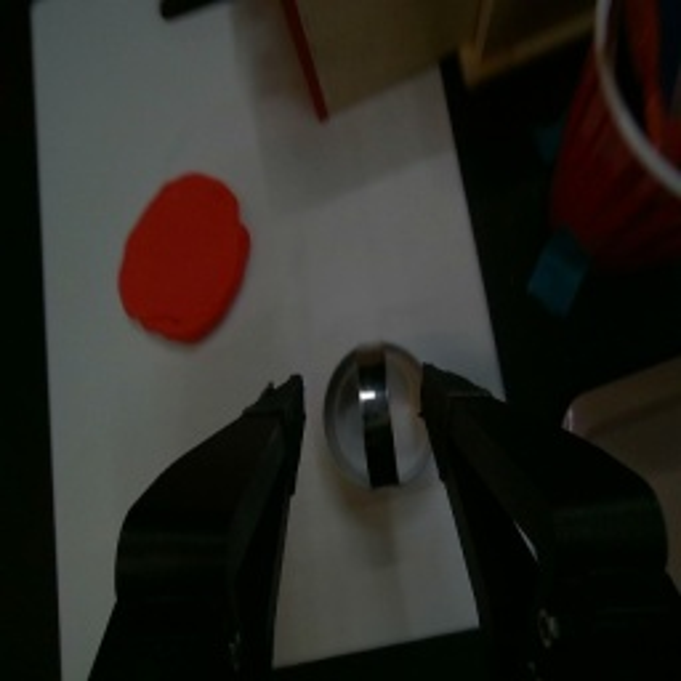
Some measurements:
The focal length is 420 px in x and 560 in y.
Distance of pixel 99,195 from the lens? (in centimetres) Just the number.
27.9
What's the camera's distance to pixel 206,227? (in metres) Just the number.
0.256
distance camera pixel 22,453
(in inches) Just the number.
10.5
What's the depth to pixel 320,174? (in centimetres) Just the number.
25.6
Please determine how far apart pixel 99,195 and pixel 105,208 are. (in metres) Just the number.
0.009
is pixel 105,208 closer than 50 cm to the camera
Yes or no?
yes
